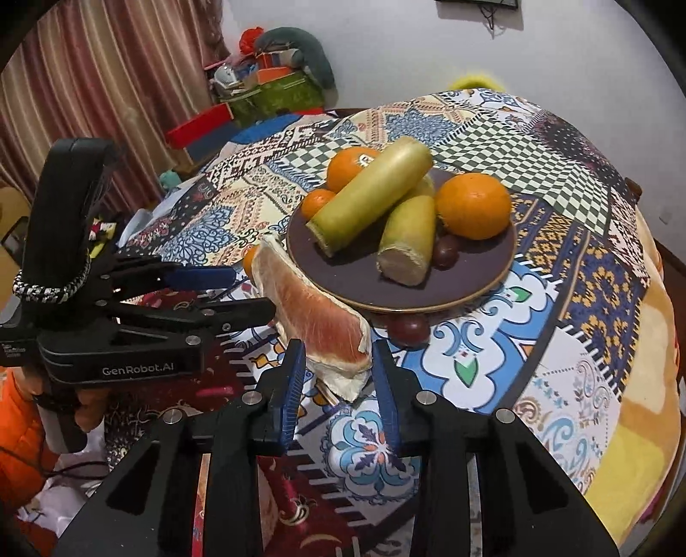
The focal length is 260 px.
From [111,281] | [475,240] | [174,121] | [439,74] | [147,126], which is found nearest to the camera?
[111,281]

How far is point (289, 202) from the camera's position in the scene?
271 millimetres

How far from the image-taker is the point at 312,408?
13.4 cm

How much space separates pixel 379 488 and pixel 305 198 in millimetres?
218

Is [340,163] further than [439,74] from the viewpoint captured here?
No

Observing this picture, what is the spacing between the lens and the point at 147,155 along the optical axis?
1.250 metres

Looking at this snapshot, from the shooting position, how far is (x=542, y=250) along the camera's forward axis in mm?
169

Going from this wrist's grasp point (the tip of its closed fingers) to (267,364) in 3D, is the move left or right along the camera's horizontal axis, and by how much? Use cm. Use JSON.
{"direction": "left", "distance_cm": 4.4}

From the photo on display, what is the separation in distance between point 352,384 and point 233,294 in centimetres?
12.6

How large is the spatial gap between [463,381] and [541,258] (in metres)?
0.126

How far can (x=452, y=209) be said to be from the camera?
0.177 m

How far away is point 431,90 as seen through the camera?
104.5 centimetres

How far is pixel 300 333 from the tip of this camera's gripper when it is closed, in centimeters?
2.5

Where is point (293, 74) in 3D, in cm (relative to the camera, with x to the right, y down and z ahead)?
(-24.8, -125.3, 120.3)

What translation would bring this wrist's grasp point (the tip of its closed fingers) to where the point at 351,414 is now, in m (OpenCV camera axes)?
(0.008, 0.033, 0.001)

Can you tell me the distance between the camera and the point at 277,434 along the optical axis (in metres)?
0.066

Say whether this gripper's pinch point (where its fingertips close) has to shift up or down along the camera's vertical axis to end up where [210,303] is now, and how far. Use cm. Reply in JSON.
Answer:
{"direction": "up", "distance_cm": 2.6}

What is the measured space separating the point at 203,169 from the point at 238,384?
986 millimetres

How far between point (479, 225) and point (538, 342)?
9.3 cm

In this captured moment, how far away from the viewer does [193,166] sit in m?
0.901

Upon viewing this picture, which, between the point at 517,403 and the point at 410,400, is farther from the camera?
the point at 517,403

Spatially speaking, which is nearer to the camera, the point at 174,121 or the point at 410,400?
the point at 410,400

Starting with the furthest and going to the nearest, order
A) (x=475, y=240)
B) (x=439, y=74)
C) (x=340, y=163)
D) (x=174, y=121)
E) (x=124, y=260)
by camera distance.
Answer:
(x=174, y=121) > (x=439, y=74) > (x=340, y=163) > (x=475, y=240) > (x=124, y=260)

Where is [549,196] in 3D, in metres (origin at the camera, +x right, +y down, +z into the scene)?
(0.245, -0.101, 0.217)

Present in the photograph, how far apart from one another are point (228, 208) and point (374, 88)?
1.456 m

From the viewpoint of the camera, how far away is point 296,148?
37.1 centimetres

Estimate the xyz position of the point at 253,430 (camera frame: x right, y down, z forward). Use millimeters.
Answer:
(-24, 42, 66)
